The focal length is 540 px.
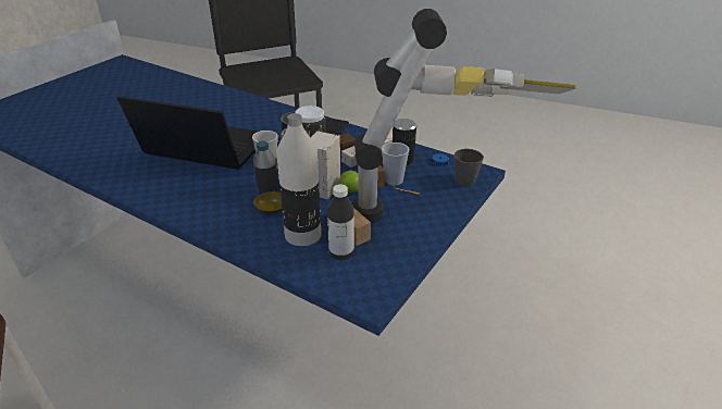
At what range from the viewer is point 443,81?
115.7 cm

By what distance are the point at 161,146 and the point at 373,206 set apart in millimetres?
669

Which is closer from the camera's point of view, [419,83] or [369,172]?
[419,83]

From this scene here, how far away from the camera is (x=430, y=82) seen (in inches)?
45.56

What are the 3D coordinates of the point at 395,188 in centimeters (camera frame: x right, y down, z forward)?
(9.2, -4.2, 146.7)

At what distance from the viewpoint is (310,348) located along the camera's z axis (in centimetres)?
191.2

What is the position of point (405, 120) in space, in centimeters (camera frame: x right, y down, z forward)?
(12.3, -23.6, 153.3)

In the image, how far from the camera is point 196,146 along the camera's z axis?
1.520 m

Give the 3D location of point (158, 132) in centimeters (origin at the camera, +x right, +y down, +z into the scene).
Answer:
(-56.7, -20.2, 152.2)

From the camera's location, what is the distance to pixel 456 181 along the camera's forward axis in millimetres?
1497

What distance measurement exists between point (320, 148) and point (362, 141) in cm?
14.4

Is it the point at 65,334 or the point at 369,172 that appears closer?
the point at 369,172

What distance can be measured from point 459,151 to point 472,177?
0.266 ft

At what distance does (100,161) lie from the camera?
1.576 meters

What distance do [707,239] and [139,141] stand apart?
2372 mm

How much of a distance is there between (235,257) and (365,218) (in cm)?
32.6

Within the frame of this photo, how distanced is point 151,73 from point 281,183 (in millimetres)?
1204

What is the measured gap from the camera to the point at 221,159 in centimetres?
153.1

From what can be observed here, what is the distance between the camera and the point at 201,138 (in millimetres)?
1490

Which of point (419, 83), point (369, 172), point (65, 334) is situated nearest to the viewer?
point (419, 83)

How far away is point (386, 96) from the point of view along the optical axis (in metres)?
1.171

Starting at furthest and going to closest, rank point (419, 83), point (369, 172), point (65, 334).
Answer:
point (65, 334)
point (369, 172)
point (419, 83)
